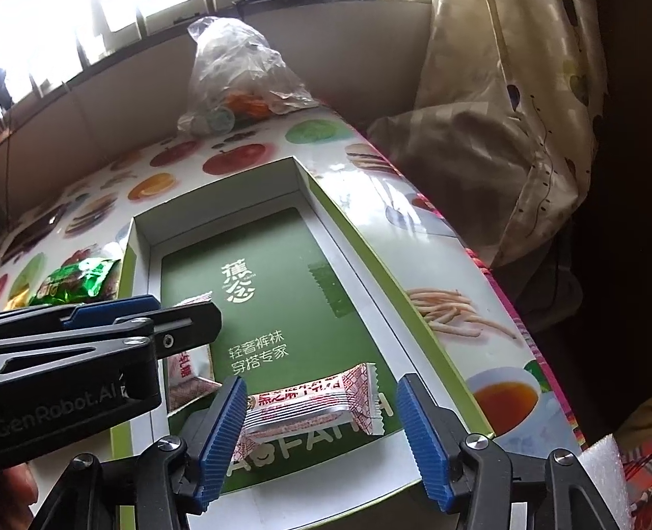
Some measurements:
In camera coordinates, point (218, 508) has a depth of 0.102 meters.
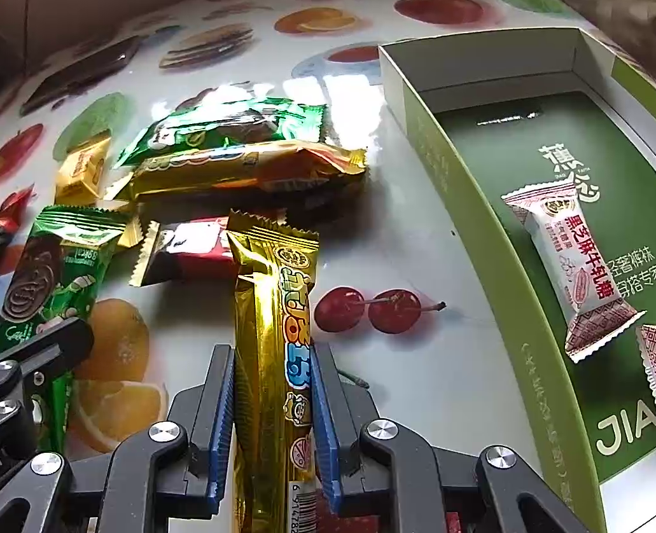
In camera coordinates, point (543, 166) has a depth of 0.165 meters.
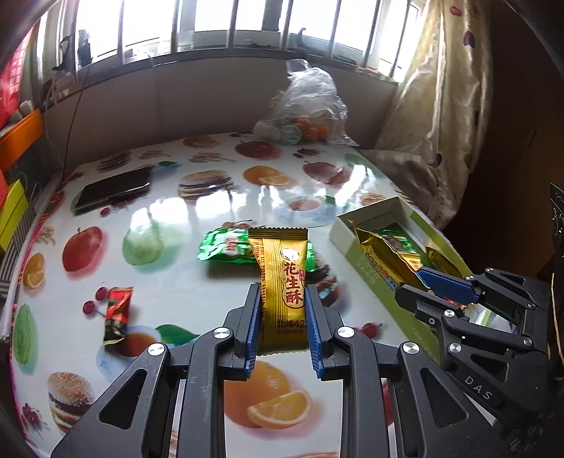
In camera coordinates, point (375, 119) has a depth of 0.630 meters.
